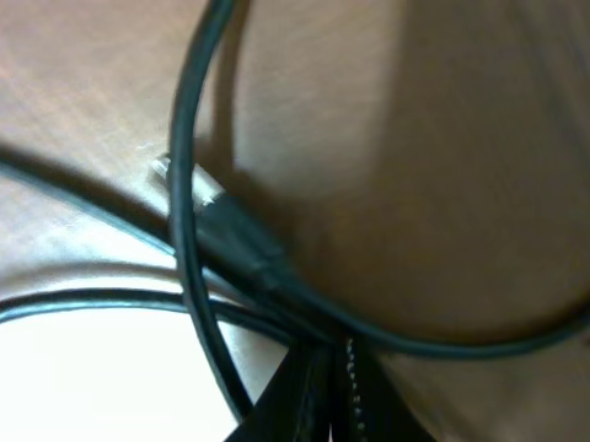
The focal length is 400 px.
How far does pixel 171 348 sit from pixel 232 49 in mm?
71

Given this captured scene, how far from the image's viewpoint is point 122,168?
0.302ft

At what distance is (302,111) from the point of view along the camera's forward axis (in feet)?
0.29

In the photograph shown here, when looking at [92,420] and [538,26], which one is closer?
[538,26]

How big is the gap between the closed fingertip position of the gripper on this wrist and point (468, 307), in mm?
39

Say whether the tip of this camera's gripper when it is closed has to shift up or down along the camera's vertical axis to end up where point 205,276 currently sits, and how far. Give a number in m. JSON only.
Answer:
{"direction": "up", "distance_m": 0.021}

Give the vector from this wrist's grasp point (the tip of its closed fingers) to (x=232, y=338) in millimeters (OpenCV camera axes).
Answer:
(-23, -5, 6)

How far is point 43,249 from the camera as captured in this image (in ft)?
0.32

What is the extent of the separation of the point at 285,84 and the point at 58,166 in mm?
53

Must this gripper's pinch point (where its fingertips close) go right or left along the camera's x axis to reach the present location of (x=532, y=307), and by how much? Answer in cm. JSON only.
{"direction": "right", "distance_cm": 5.4}

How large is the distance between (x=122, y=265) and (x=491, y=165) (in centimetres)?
9.0

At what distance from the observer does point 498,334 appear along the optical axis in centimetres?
10.0

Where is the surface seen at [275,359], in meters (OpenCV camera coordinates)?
(-0.005, 0.035, 0.103)

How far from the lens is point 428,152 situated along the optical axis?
0.09 m

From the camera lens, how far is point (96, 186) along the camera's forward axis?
93 mm

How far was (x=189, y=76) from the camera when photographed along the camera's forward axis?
0.09 metres

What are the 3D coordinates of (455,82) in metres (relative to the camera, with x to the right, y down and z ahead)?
(0.036, -0.031, 0.088)

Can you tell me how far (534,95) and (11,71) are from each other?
0.376 ft

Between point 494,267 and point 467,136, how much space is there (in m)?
0.03

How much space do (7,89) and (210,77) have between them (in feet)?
0.14

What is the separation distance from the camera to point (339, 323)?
0.10 meters

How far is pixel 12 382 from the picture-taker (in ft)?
0.34

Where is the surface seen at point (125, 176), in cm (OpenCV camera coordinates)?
(-3.7, -1.0, 9.2)
